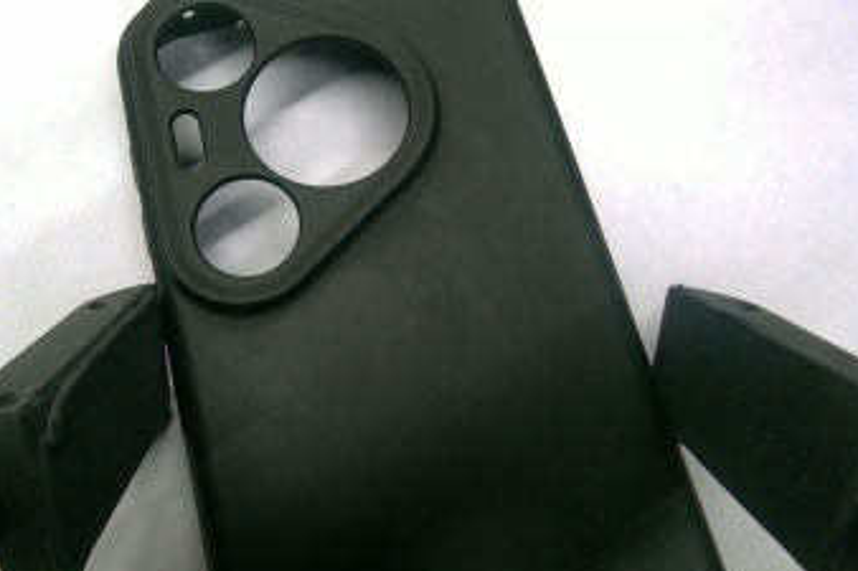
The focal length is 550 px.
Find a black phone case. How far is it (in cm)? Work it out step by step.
Pixel: (437, 463)
Endpoints: (171, 353), (613, 271)
Apparent size = √((613 - 171)² + (353 - 271)²) = 450 px
Actual size ≈ 7.4 cm
Depth = focal length × actual size / apparent size = 550 × 7.4 / 450 = 9.0 cm
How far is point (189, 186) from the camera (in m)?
0.095
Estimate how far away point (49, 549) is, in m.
0.061
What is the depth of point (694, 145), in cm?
10.9
